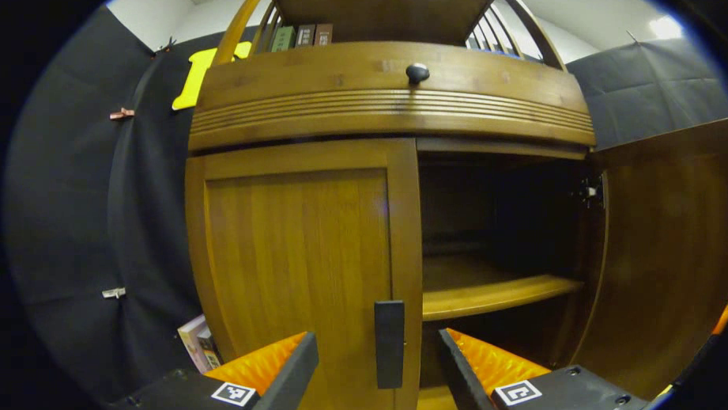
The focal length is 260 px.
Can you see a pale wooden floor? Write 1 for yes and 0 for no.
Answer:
0
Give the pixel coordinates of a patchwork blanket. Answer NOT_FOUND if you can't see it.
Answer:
NOT_FOUND
Give the pixel coordinates of the brown wooden shoe cabinet. Answer NOT_FOUND if you can't see it.
Answer:
(390, 96)
How far apart are the spot at (190, 81) and the spot at (338, 35) in real space, point to point? A rough figure will do. Don't use digits.
Answer:
fifty-five centimetres
